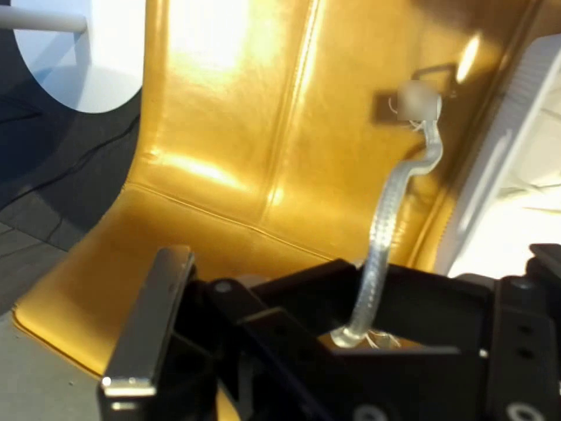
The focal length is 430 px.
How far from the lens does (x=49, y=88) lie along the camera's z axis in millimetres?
1613

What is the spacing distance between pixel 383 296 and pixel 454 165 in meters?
0.412

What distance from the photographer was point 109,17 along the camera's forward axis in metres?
1.437

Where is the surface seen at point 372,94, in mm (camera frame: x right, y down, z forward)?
(109, -138, 514)

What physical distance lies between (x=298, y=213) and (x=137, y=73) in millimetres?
1130

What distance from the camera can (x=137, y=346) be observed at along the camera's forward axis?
3.60 inches

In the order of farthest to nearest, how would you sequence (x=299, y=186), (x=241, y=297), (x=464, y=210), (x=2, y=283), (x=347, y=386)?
(x=2, y=283), (x=299, y=186), (x=464, y=210), (x=241, y=297), (x=347, y=386)

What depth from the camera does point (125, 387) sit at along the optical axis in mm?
80

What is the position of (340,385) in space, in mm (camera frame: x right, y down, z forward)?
(11, 31, 76)

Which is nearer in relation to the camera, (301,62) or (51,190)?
(301,62)

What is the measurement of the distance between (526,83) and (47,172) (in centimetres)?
180.0

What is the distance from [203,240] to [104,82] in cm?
117.9

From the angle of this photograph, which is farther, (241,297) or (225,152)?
(225,152)

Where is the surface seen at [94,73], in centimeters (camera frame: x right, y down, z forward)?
(-67.0, -49.4, 152.5)

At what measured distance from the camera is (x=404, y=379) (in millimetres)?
88

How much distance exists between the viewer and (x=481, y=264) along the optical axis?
51.8cm

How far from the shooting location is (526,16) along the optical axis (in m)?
0.443

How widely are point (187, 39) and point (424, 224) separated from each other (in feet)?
1.273

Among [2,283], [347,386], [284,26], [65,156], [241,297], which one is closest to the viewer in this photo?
[347,386]

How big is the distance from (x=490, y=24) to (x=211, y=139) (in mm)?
361

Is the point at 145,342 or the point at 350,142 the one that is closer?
the point at 145,342

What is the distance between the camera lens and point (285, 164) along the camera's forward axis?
1.894 feet

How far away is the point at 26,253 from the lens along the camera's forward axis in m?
1.715
